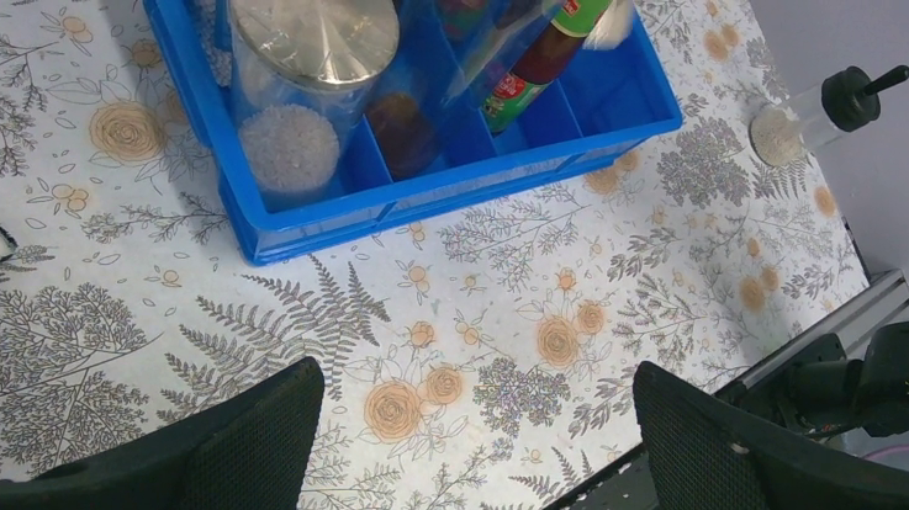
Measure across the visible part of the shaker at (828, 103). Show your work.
True size ≈ 5.9 cm
Edge pixels: (819, 83), (843, 135)
Apparent size = √((843 − 819)² + (135 − 83)²) = 57 px
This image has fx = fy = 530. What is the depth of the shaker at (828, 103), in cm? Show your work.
Distance = focal length × true size / apparent size = 530 × 5.9 / 57 = 54.9 cm
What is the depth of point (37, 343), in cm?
27.8
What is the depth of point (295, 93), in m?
0.226
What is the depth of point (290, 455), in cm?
12.2
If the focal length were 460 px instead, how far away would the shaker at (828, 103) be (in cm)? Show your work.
Distance = focal length × true size / apparent size = 460 × 5.9 / 57 = 47.6 cm
